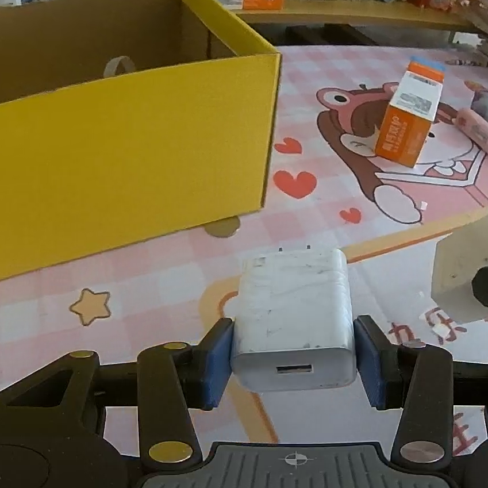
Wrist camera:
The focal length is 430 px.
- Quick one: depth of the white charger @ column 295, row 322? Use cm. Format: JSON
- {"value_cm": 13.5}
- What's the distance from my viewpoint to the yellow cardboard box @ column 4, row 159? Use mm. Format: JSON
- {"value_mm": 177}
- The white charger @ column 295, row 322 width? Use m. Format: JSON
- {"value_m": 0.038}
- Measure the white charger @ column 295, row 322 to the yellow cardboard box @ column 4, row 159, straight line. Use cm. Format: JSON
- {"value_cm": 16.5}
